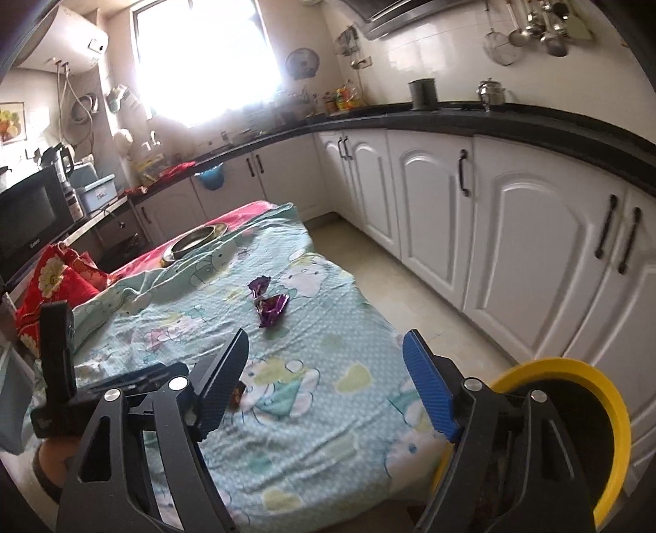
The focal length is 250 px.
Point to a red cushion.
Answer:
(49, 283)

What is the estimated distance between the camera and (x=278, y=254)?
443mm

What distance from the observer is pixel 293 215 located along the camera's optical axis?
0.60m

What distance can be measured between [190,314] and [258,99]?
78.63 inches

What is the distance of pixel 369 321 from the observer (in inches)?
11.03

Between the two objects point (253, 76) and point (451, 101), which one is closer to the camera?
point (451, 101)

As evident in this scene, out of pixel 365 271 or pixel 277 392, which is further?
pixel 365 271

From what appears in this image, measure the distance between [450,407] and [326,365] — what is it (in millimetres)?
189

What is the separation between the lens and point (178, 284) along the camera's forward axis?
16.71 inches

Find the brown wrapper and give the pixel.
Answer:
[237,396]

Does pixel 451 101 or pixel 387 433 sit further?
pixel 451 101

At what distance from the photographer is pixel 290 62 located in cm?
156.5

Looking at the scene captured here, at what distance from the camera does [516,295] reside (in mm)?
522

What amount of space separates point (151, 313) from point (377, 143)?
3.051 ft

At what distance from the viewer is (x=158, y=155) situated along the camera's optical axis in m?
1.44

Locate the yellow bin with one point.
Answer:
[550,364]

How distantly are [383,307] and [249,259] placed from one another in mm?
754

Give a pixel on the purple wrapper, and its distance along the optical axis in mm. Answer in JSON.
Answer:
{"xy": [271, 306], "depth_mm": 321}

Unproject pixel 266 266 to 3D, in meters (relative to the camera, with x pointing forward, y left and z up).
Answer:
(0.423, 0.102, 0.004)

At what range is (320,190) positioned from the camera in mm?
1677

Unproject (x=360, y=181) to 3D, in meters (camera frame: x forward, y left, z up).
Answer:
(1.201, -0.173, 0.441)
